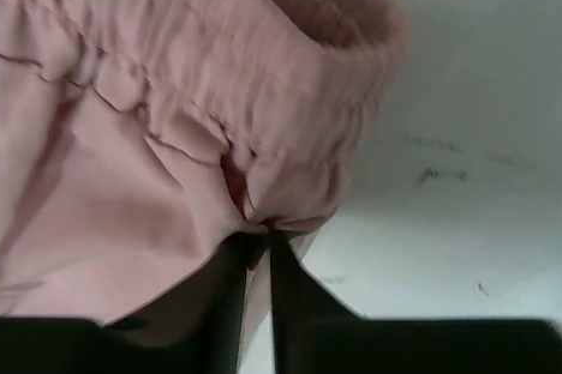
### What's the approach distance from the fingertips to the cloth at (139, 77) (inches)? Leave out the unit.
1.0

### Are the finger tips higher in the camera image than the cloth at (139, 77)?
no

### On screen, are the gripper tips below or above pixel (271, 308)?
above

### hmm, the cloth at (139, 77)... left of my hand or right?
left

